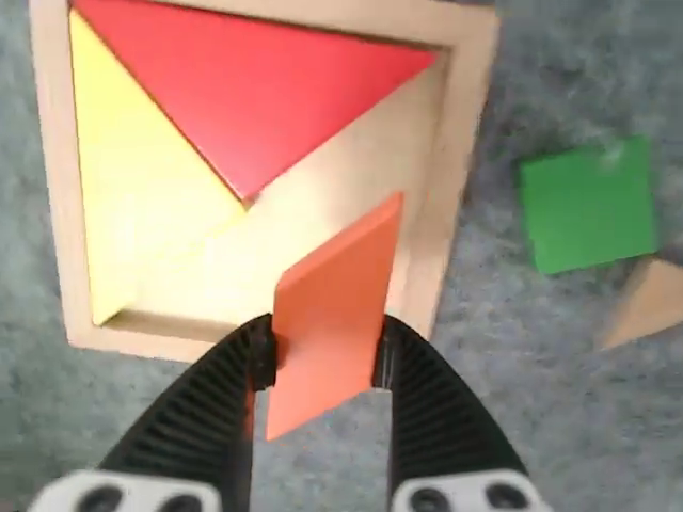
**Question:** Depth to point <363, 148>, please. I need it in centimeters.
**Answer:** 14.6

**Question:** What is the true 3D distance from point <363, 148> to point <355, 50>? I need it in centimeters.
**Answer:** 2.8

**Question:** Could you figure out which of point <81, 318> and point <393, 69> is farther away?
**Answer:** point <81, 318>

